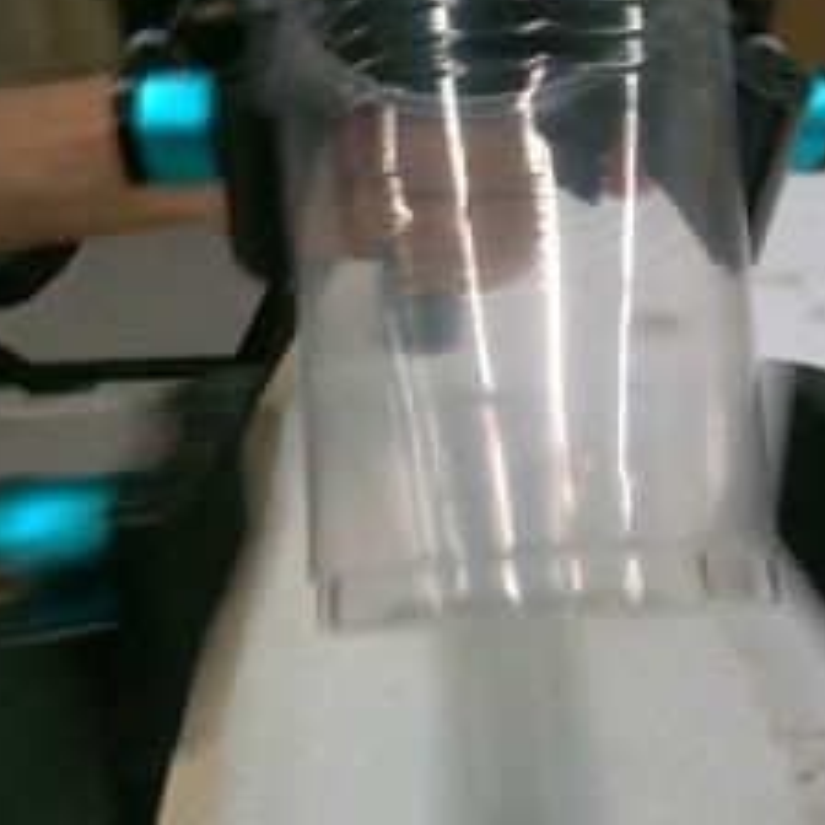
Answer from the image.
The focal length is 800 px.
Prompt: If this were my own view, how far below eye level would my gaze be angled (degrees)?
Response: 35 degrees

